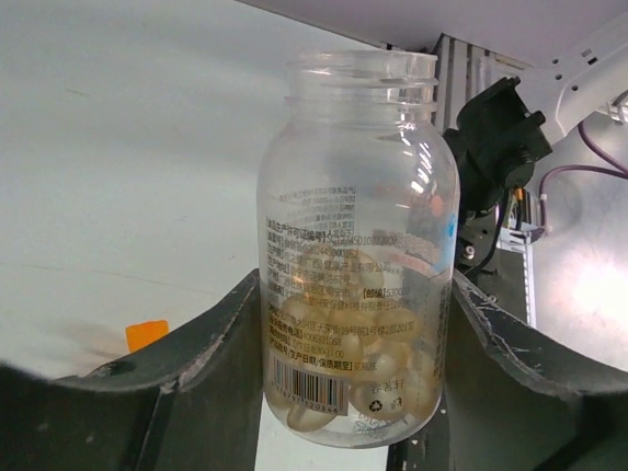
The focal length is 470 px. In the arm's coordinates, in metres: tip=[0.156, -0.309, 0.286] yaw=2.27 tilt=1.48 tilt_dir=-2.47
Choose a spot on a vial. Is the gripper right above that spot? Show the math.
Vial: at (357, 188)
Where the gripper would land: (361, 279)
Gap right in the picture ≈ -0.014 m
Gap up in the picture ≈ -0.009 m (measured parallel to the ground, though from here the point appears above the landing spot)
Picture right, in the arm's axes = (cos(yaw), sin(yaw)) = (cos(2.27), sin(2.27)) = (-0.644, 0.765)
Picture up, in the arm's axes = (-sin(yaw), cos(yaw)) = (-0.765, -0.644)
Move = gap right × picture right + gap up × picture up = -0.014 × (-0.644, 0.765) + (-0.009) × (-0.765, -0.644) = (0.016, -0.005) m
New position = tip + move = (0.156, -0.309) + (0.016, -0.005) = (0.172, -0.314) m
Length of the move = √(0.016² + (-0.005)²) = 0.017 m
Lined up (within 0.02 m)? 0.017 < 0.02, so yes
